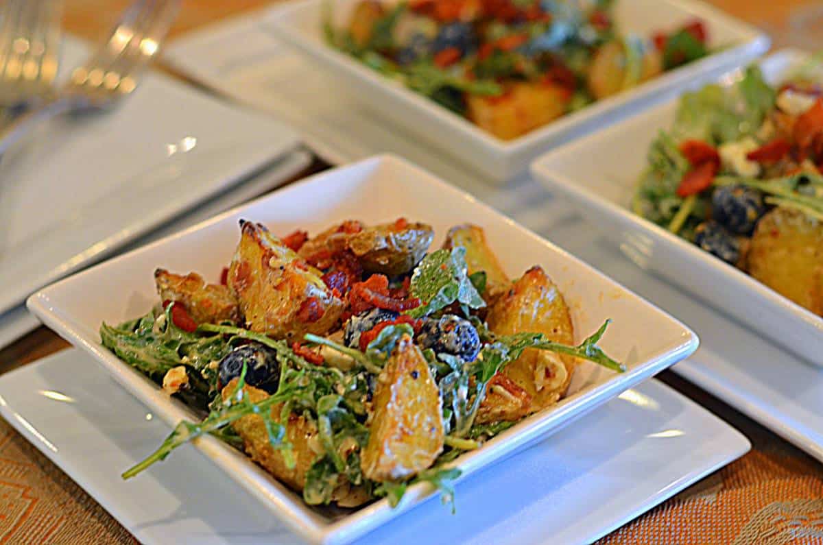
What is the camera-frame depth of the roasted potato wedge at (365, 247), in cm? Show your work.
Edge pixels: (300, 248), (429, 247)
Actual size parallel to the image plane ≈ 3.5 cm
Size in pixels = √((429 − 300)² + (248 − 247)²) = 129 px
Focal length ≈ 2380 px
Depth = focal length × actual size ÷ size in pixels = 2380 × 3.5 ÷ 129 = 64.6 cm
